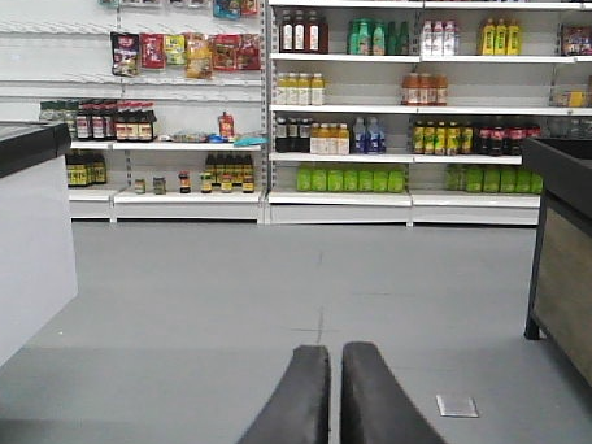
In camera coordinates, the point at (261, 82) has a depth of 4.11 meters.
Of the point at (169, 247) and the point at (264, 373), the shallower in depth is the point at (264, 373).
The camera is separated from the point at (266, 136) by 4.14 meters.
Of the point at (64, 38) and the point at (297, 299), the more distant from the viewpoint is the point at (64, 38).
The distance of the point at (297, 299) from the point at (169, 247) is about 1.02 meters.
The estimated depth of the point at (99, 348) from the camera is 2.33 meters.
